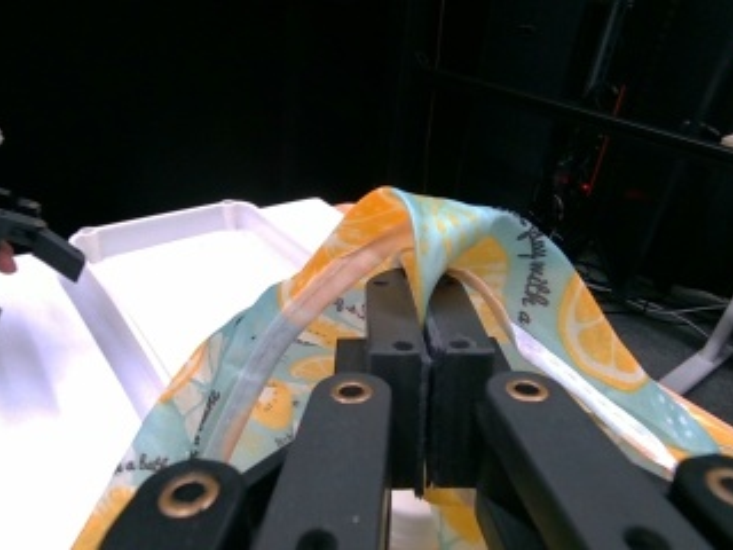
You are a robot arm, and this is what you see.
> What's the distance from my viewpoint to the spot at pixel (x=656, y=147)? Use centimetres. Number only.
102.1
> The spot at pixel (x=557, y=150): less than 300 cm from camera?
Yep.
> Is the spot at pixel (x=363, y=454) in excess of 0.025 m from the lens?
Yep.
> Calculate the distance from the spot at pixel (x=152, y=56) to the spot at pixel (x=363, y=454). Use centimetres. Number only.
127.6
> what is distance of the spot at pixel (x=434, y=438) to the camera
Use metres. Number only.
0.081
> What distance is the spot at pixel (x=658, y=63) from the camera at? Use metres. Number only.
1.642
